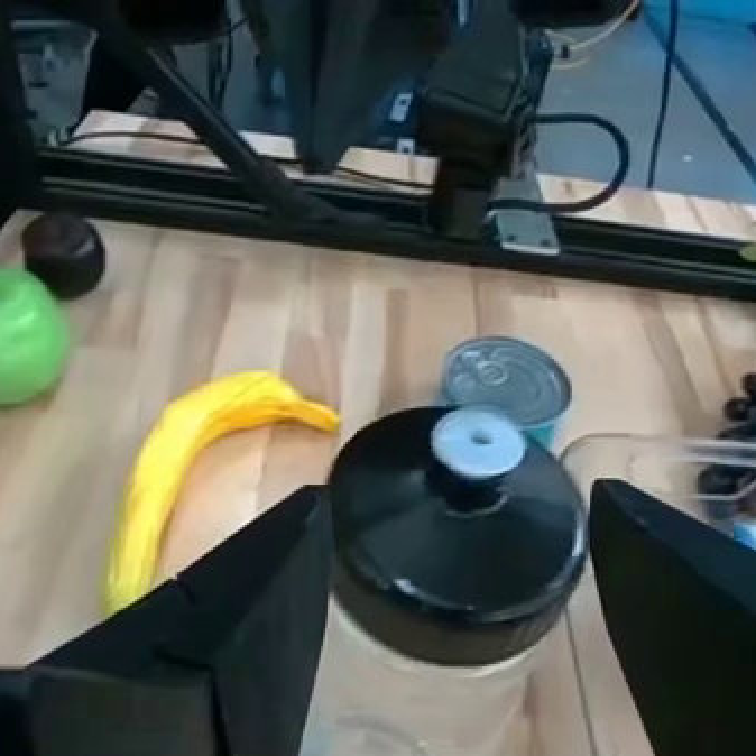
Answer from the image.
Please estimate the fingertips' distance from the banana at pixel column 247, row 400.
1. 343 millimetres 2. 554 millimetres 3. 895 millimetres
1.
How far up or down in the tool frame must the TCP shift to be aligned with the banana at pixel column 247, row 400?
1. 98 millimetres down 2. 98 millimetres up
1.
